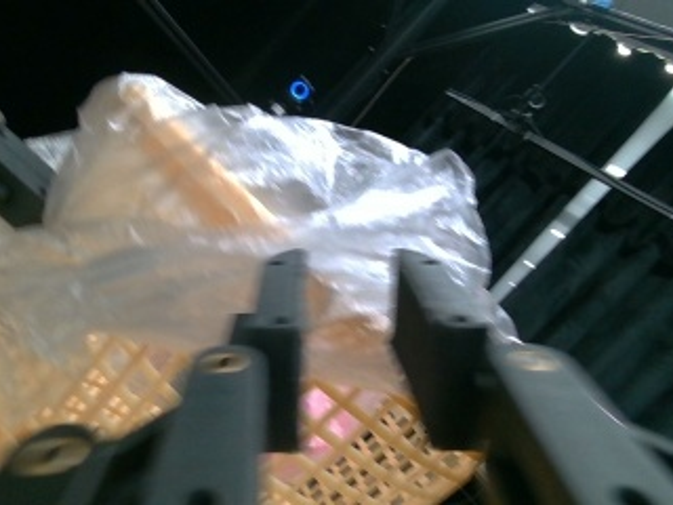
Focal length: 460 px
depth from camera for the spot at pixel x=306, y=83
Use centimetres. I'd say 156.9cm.
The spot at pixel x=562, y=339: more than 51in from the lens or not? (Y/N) Y.
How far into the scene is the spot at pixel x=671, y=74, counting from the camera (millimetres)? Depth: 2410mm.
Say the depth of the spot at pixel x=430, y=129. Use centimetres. Approximately 273.9cm.
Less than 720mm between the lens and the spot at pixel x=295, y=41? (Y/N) N.
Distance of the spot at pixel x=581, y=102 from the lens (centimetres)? It's 250.1cm away.
